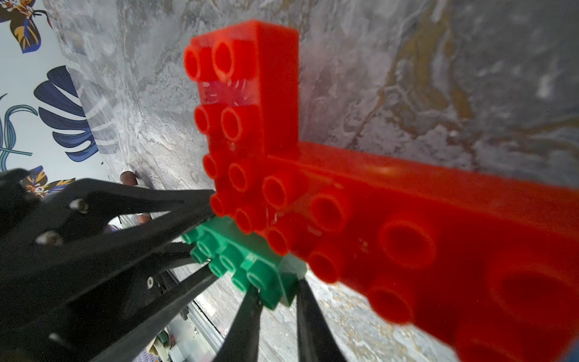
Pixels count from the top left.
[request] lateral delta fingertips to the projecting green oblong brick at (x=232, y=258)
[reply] left: 2.3 cm
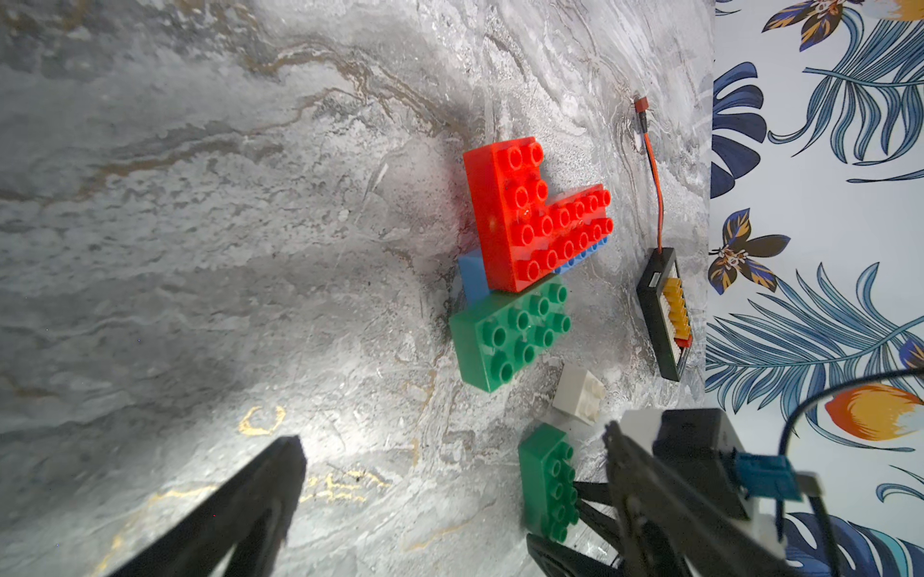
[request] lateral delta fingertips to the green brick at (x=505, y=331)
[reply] right: 2.1 cm
